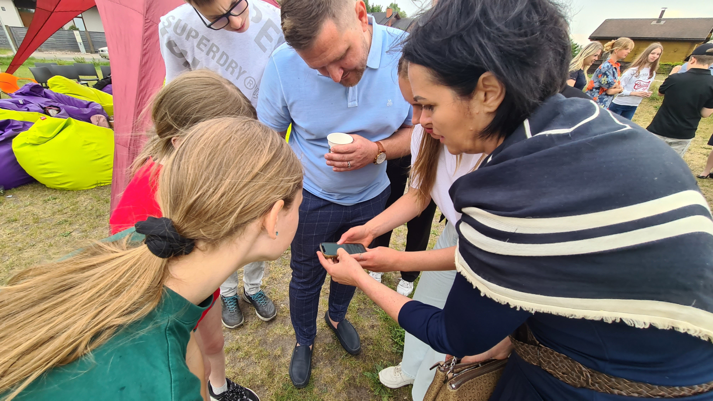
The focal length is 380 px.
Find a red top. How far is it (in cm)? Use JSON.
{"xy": [142, 204], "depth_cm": 108.7}
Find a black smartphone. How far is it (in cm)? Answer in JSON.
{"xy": [334, 247], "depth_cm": 123.5}
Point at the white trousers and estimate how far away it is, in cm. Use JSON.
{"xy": [247, 280], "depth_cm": 185.4}
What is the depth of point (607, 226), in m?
0.633
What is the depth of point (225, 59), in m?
1.566
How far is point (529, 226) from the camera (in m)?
0.664
